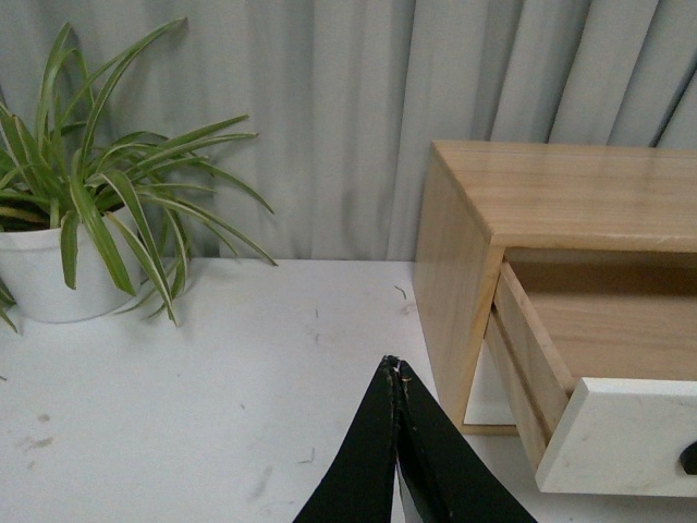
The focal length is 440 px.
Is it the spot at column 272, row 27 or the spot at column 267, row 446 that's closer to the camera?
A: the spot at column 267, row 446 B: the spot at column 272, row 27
A
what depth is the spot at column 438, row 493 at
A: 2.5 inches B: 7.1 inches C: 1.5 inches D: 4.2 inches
A
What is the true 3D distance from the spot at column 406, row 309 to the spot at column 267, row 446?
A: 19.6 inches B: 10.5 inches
B
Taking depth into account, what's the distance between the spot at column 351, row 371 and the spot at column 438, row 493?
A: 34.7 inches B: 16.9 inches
B
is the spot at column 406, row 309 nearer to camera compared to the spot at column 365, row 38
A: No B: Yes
A
